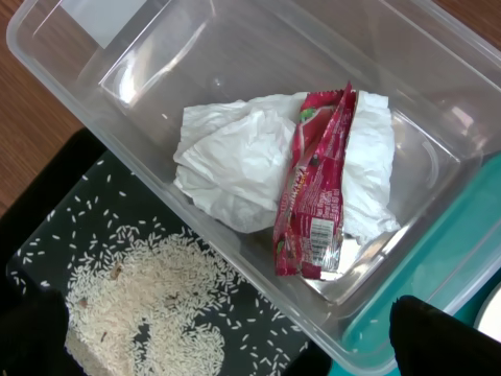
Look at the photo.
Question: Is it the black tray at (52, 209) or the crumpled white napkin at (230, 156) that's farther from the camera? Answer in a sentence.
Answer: Between the black tray at (52, 209) and the crumpled white napkin at (230, 156), the greater distance from the camera belongs to the black tray.

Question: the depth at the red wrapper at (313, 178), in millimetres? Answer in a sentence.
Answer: Measured from the camera, the red wrapper at (313, 178) is 231 mm away.

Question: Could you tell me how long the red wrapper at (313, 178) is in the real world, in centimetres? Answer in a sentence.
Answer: The actual length of the red wrapper at (313, 178) is close to 12.7 cm.

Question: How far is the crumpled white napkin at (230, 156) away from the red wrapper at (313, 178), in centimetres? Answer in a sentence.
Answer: The direct distance between the crumpled white napkin at (230, 156) and the red wrapper at (313, 178) works out to 5.9 cm.

